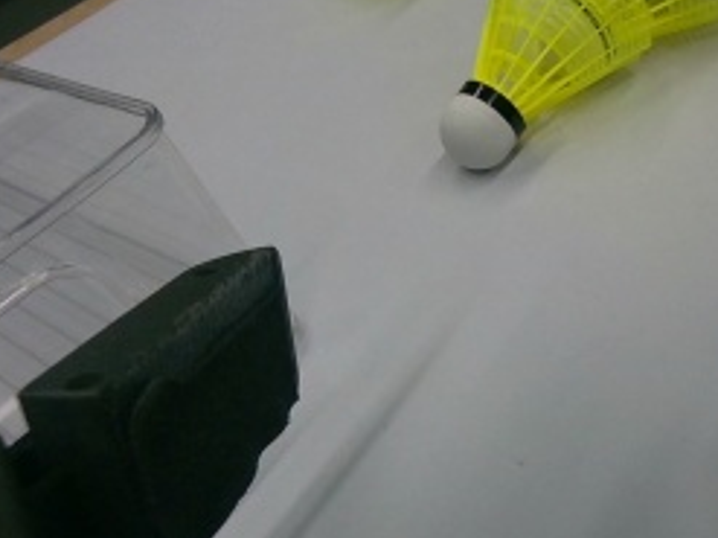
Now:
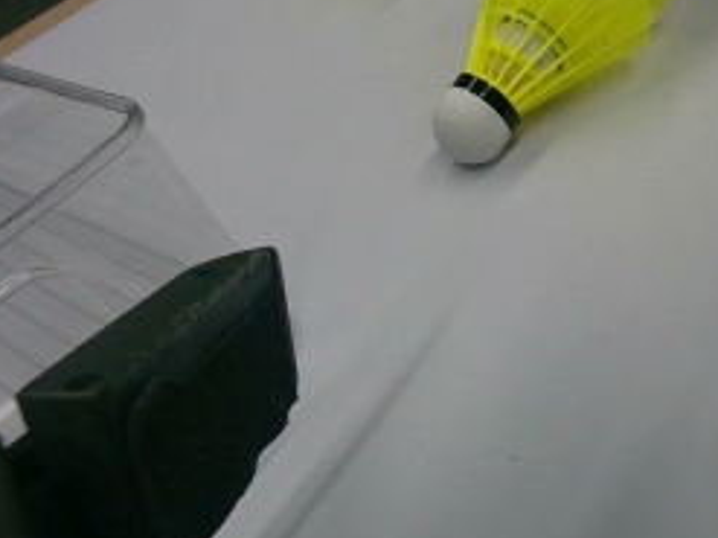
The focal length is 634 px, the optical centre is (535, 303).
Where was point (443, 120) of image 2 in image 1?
[449, 126]
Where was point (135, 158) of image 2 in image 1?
[150, 162]
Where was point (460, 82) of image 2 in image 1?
[467, 89]
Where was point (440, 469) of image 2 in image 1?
[445, 472]
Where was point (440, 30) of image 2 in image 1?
[447, 39]
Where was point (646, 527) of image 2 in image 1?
[650, 531]
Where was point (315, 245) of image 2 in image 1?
[322, 250]
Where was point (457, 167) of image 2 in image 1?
[464, 172]
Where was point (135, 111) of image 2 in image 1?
[154, 115]
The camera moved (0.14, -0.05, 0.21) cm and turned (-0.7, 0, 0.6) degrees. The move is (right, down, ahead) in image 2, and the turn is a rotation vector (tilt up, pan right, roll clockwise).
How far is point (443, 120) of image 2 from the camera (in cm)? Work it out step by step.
Match in image 1: (449, 126)
Lens distortion: small
Corrected for the turn = (449, 126) rotated by (0.7, 0, -0.6) degrees = (447, 119)
Disparity in x = 447 - 443 = 4 px, too small to triangulate
Depth by eye ~ 21.2 cm
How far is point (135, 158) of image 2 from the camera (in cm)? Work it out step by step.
Match in image 1: (150, 162)
Lens distortion: small
Corrected for the turn = (150, 162) rotated by (0.7, 0, -0.6) degrees = (147, 158)
Disparity in x = 147 - 135 = 12 px
Pixels from centre = 147 - 535 = -388 px
Depth = (focal length * move right - pixels from centre * move ahead) / disparity = (634 * 0.14 - (-388) * 0.21) / 12 = (88.76 - (-81.48)) / 12 = 170.24 / 12 = 14.2 cm
